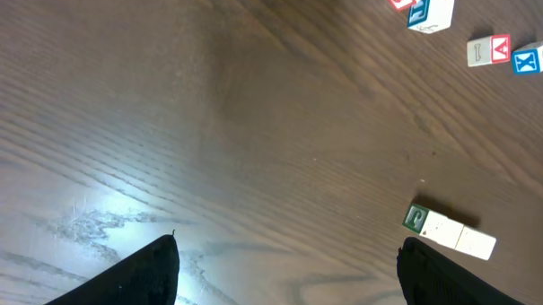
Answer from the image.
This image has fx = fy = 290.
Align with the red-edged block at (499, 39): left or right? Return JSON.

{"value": "right"}

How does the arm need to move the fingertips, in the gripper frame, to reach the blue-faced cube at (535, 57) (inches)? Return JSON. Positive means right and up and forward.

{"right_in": 11.5, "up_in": 0.7, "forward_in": 11.2}

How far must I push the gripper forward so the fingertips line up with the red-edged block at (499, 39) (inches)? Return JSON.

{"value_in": 10.6}

